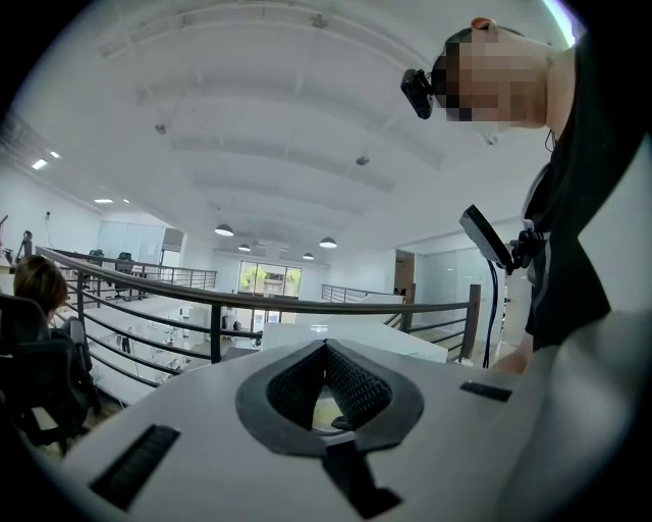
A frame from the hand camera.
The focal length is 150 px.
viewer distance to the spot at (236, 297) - 0.976 m.
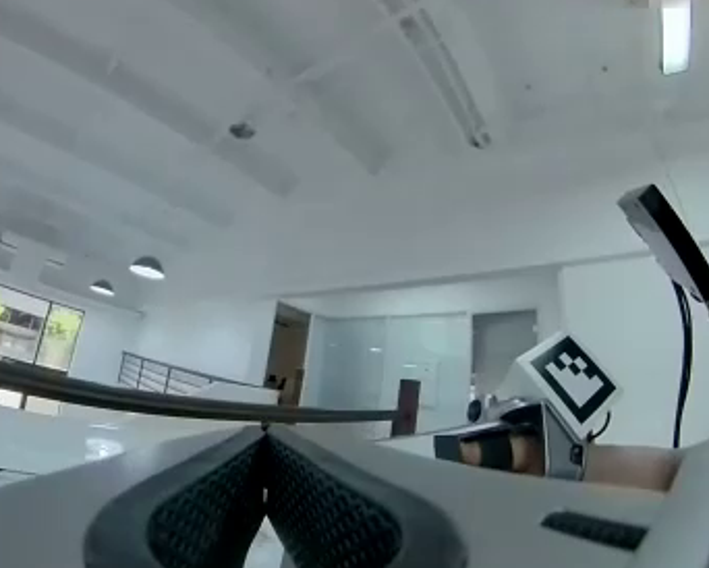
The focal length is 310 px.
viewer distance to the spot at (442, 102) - 2.599 m.
